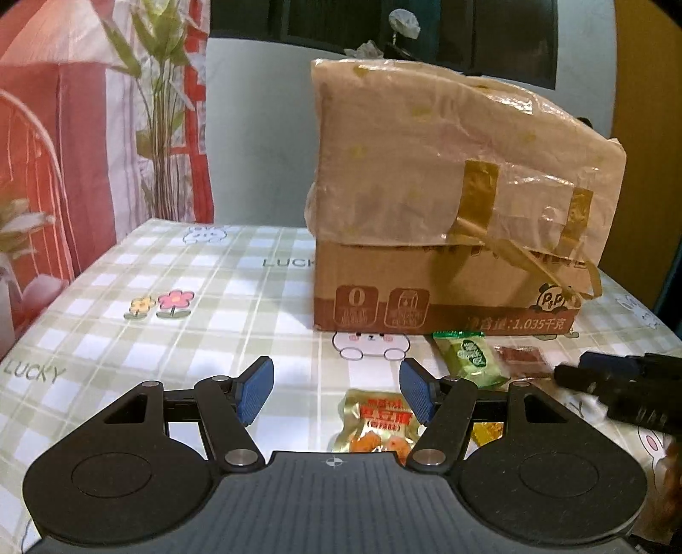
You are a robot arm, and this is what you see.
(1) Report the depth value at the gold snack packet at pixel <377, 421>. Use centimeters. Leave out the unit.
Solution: 19.5
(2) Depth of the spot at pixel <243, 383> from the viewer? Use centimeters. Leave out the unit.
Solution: 10.2
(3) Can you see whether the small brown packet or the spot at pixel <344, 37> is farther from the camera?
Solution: spot at pixel <344, 37>
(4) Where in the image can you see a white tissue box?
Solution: Not in frame
